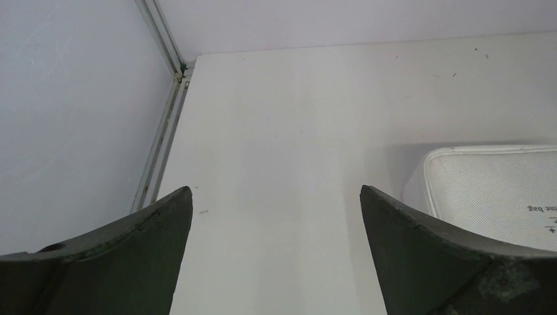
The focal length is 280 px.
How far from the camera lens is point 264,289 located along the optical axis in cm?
36.8

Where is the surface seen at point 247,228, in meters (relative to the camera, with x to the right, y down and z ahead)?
(-0.049, 0.100, 0.418)

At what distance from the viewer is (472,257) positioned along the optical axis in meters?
0.063

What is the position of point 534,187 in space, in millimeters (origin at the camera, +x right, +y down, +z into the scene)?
(290, 31, 320)

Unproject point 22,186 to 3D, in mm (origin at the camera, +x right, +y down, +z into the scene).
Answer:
(-286, 29, 309)

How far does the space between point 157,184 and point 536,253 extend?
0.519m

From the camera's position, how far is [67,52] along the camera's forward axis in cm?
37.6

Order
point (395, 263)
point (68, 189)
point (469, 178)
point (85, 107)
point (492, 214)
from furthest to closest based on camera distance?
point (85, 107)
point (68, 189)
point (469, 178)
point (492, 214)
point (395, 263)

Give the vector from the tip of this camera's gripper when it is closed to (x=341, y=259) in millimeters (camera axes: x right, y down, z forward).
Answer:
(83, 117, 232)

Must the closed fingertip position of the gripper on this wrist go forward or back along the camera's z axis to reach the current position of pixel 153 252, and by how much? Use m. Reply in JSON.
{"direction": "back", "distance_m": 0.048}

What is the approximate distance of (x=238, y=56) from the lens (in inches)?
25.82

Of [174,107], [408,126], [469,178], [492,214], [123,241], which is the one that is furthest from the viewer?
[174,107]

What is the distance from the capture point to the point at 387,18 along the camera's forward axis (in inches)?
23.48

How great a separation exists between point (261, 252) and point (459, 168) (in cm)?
27.6

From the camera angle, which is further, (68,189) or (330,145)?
(330,145)

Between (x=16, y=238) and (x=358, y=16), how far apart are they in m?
0.659

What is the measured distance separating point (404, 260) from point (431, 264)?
0.056ft

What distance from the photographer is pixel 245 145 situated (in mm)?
506

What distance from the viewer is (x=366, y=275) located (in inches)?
14.44

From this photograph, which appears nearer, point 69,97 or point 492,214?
point 492,214

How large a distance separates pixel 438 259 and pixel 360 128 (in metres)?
0.448

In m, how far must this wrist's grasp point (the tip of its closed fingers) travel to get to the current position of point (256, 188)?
0.309

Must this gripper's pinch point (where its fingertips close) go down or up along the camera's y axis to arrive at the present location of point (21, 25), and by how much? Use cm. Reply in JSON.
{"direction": "up", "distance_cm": 16.8}

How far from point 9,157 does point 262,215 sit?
0.303 metres

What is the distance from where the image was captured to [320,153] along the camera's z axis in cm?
48.2

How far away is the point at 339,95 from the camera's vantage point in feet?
1.824

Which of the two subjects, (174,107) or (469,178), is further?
(174,107)
